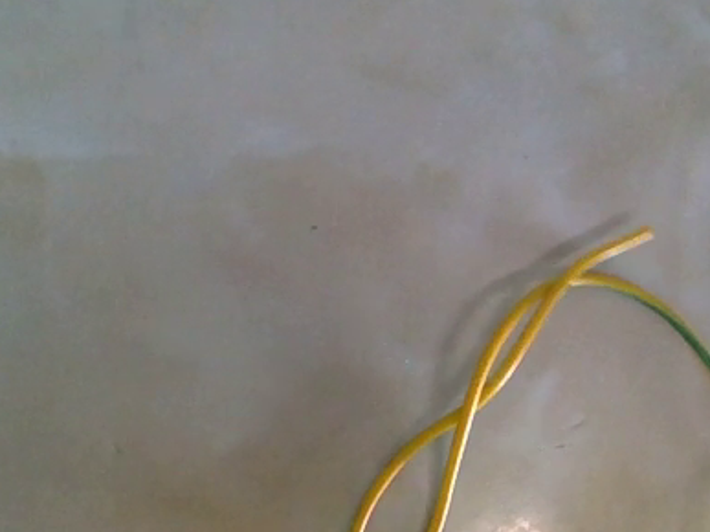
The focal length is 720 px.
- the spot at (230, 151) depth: 3.9 inches
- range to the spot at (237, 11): 3.9 inches
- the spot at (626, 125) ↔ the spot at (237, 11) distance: 2.4 inches
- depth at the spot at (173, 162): 3.8 inches
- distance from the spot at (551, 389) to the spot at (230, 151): 2.3 inches
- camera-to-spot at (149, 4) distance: 3.8 inches
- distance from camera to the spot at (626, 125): 4.5 inches
